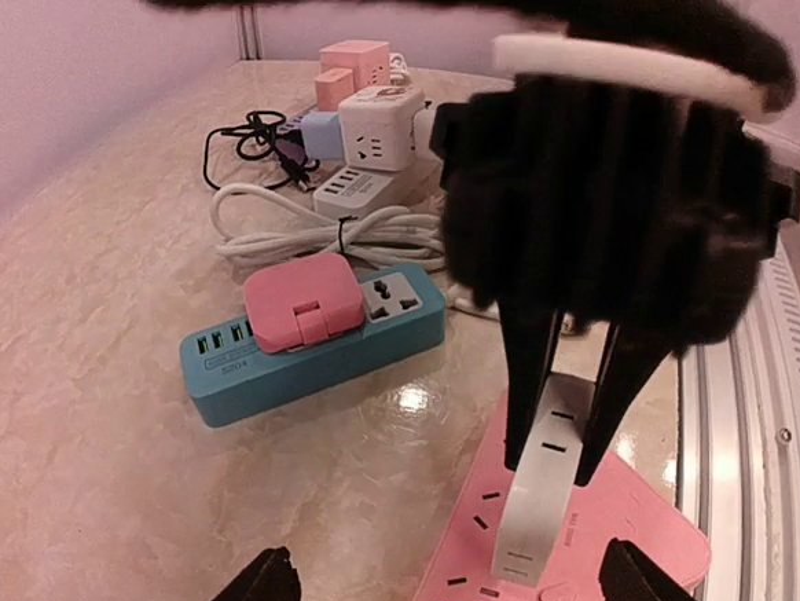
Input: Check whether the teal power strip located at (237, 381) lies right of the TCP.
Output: no
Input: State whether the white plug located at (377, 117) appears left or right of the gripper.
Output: Easy: left.
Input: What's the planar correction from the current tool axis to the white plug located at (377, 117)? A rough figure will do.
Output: The alignment correction needed for the white plug located at (377, 117) in the gripper frame is 5 centimetres to the left and 8 centimetres up.
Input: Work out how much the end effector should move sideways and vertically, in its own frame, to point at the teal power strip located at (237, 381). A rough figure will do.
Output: Shift 11 centimetres to the left and 4 centimetres down.
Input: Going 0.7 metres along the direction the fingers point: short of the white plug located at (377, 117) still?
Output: no
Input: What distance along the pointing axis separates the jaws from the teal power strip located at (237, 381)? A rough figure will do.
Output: Estimated 14 centimetres.
